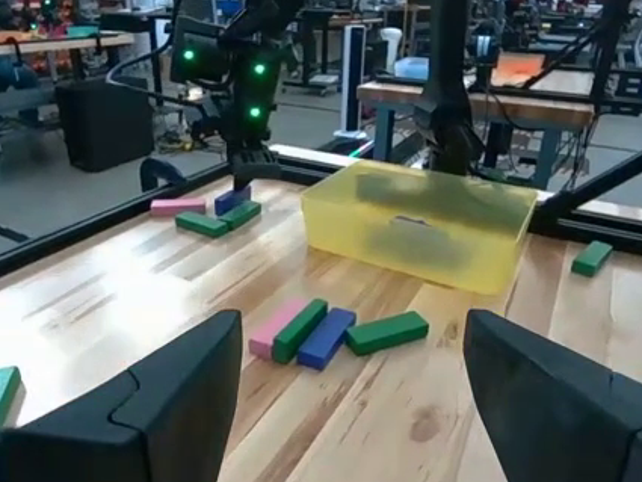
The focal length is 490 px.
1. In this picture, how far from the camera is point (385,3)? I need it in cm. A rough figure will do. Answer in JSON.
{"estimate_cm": 496}
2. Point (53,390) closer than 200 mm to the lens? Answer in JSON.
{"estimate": false}
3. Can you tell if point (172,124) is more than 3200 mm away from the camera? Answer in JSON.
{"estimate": true}
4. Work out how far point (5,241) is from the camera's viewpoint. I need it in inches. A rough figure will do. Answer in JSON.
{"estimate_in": 98}
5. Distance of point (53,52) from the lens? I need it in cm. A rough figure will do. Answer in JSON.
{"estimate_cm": 354}
